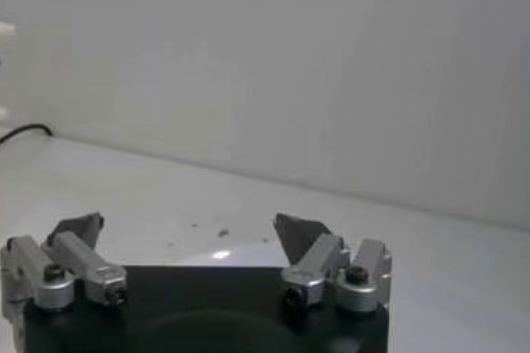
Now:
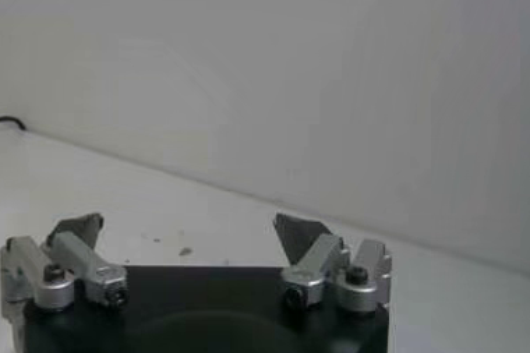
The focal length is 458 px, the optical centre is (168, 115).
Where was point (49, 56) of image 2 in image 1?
[73, 63]
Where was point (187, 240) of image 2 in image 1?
[222, 224]
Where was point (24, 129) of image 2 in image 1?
[51, 135]
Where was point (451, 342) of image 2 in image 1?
[479, 297]
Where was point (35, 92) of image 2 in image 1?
[61, 99]
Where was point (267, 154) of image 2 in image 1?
[288, 140]
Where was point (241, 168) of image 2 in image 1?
[265, 155]
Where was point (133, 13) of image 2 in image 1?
[152, 16]
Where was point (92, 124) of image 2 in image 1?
[118, 125]
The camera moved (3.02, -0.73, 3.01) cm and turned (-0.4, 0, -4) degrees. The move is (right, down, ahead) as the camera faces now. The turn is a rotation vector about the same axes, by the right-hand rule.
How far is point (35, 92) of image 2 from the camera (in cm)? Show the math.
In image 1: (61, 99)
Lens distortion: small
With the camera's turn undone = (61, 99) rotated by (0.4, 0, 4) degrees = (62, 88)
Parallax in x = 62 − 35 = 27 px
Pixels from centre = 62 − 168 = -106 px
Depth = (focal length × move right − pixels from centre × move ahead) / parallax = (458 × 3.02 − (-106) × 3.01) / 27 = (1383.16 − (-319.06)) / 27 = 1702.22 / 27 = 63.0 cm
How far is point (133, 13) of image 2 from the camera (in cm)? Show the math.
In image 1: (152, 16)
Lens distortion: small
With the camera's turn undone = (152, 16) rotated by (0.4, 0, 4) degrees = (159, 12)
Parallax in x = 159 − 133 = 26 px
Pixels from centre = 159 − 168 = -9 px
Depth = (focal length × move right − pixels from centre × move ahead) / parallax = (458 × 3.02 − (-9) × 3.01) / 26 = (1383.16 − (-27.09)) / 26 = 1410.25 / 26 = 54.2 cm
